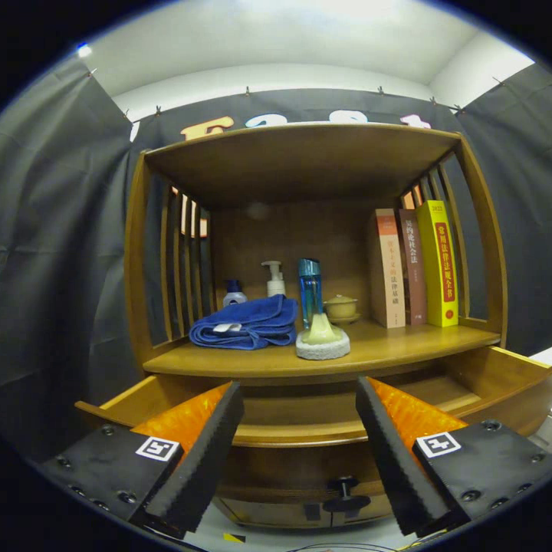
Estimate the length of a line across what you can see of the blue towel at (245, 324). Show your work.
Actual size ≈ 20.3 cm
Opposite edges: (189, 332), (295, 317)
Size in the image = √((295 - 189)² + (332 - 317)²) = 107 px
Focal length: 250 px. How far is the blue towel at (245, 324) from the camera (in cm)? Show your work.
Distance = focal length · actual size / size in the image = 250 · 20.3 / 107 = 47.4 cm
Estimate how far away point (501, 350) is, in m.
0.273
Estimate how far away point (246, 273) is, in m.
0.692
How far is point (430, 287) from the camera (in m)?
0.470
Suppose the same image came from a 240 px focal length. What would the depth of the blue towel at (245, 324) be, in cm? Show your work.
Distance = focal length · actual size / size in the image = 240 · 20.3 / 107 = 45.5 cm
